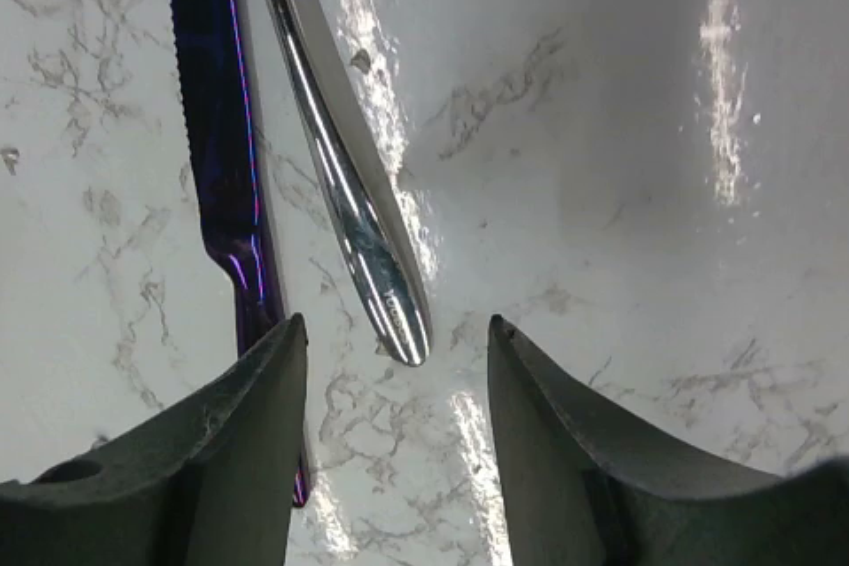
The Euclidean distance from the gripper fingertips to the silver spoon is 5 cm.
